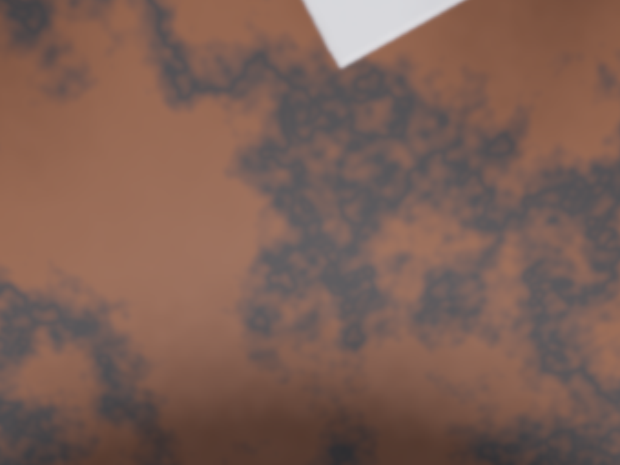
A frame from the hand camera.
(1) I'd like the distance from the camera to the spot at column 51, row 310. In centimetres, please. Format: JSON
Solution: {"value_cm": 12.8}
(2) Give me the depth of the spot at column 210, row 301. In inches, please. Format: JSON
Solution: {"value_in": 5.0}
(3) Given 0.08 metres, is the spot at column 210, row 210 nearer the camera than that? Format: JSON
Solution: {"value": false}
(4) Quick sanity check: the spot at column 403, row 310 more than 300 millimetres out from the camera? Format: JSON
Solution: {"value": false}
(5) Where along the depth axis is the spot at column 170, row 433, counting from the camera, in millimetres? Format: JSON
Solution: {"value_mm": 136}
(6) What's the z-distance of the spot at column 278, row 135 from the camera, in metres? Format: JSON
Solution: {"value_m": 0.119}
